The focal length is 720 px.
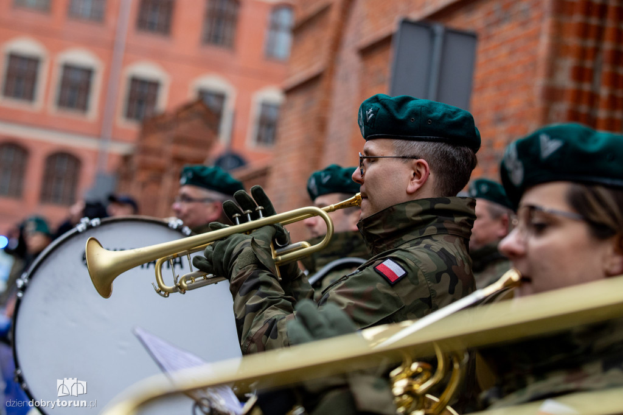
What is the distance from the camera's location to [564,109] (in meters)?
4.78

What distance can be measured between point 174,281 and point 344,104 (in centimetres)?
587

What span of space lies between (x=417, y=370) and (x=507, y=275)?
0.30 m

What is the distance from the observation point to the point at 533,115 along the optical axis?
4.86 m

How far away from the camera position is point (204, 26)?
105ft

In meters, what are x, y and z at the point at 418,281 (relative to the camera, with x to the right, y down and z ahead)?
(0.31, 0.21, 2.07)

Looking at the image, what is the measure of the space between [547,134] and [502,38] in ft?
13.2

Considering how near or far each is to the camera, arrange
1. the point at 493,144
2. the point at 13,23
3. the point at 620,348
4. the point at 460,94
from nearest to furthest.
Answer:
the point at 620,348, the point at 460,94, the point at 493,144, the point at 13,23

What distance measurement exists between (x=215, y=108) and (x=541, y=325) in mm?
30716

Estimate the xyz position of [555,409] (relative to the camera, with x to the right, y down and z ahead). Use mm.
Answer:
(482, 399, 1429)

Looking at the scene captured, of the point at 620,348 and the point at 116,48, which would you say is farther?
the point at 116,48

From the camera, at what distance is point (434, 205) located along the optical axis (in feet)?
7.52

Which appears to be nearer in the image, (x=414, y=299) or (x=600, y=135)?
(x=600, y=135)

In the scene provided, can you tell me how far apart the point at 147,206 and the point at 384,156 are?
13111 millimetres

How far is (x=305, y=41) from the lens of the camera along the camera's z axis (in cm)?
956

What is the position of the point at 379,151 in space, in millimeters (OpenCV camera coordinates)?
(231, -188, 2434)

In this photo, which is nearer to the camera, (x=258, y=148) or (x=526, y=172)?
(x=526, y=172)

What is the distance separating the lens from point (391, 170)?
7.82 ft

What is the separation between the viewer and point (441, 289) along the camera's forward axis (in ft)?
6.90

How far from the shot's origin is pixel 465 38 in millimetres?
4543

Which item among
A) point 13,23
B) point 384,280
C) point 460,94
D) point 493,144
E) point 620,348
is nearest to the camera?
point 620,348

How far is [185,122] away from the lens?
14.0m

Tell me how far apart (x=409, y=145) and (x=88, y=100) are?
30.1 m
